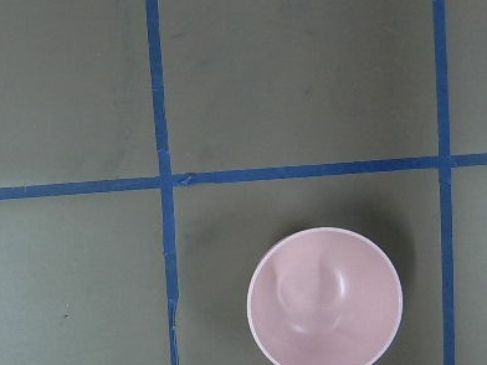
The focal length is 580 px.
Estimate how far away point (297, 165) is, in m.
0.480
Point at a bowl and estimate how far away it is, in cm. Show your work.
Pixel: (326, 287)
Opposite edges: (247, 304), (401, 304)
Size in the image = 401 - 247 = 154 px
Actual size ~ 11.7 cm
Depth = focal length * actual size / size in the image = 580 * 11.7 / 154 = 44.1 cm
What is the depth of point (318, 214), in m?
0.484
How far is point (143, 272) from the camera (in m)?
0.486
